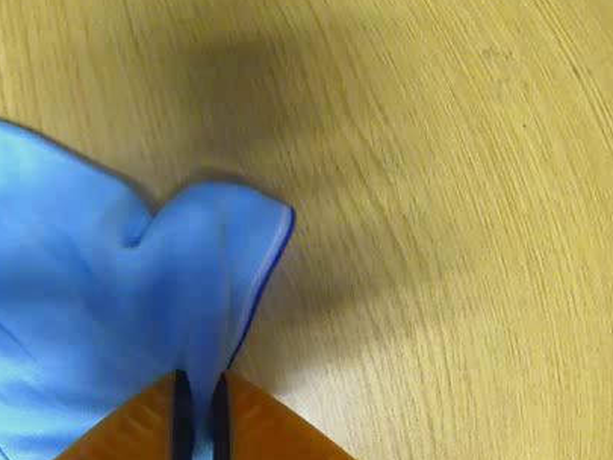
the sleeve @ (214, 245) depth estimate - 5.6 in
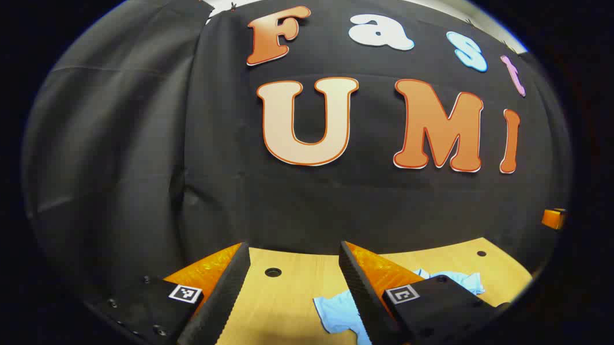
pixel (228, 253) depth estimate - 4.6 in
